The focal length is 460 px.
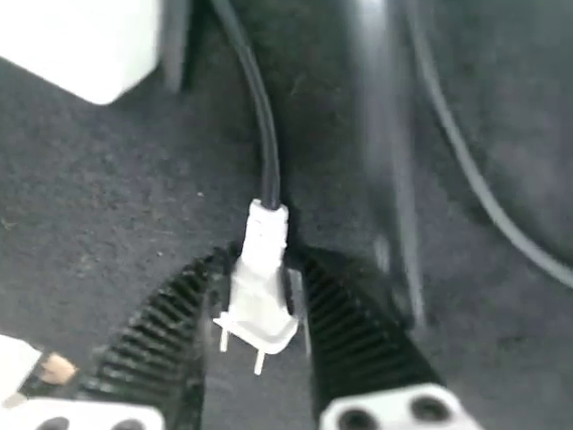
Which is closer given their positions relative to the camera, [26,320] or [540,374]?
[540,374]

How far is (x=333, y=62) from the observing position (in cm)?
8.4

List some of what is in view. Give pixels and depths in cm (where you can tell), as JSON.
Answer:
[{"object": "small white two-prong plug", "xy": [256, 293], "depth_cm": 11.9}, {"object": "white block", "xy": [65, 22]}]

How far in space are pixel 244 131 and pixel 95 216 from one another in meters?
0.052

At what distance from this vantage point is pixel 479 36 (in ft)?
0.250

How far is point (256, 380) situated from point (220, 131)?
0.091 metres

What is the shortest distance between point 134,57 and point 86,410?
62 millimetres

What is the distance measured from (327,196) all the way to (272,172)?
0.013m

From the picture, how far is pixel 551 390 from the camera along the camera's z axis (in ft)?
0.412

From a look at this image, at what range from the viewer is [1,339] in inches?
6.72

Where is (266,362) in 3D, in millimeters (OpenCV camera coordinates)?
(-6, 46, 145)

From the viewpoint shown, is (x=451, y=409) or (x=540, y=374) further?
(x=540, y=374)

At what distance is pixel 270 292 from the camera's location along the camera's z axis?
11.9cm

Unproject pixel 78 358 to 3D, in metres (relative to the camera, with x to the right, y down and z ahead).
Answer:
(-0.076, 0.052, 0.168)

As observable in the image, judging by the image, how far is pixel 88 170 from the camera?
0.368 ft

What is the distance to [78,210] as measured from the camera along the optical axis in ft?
0.398

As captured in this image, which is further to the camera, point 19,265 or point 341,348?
point 19,265

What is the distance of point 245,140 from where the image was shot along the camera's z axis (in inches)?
3.85
